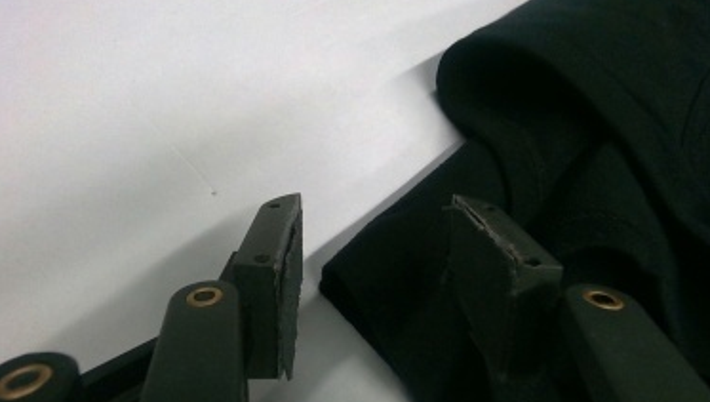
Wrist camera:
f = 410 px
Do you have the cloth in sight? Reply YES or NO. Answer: YES
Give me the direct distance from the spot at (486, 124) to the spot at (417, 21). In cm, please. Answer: 7.2
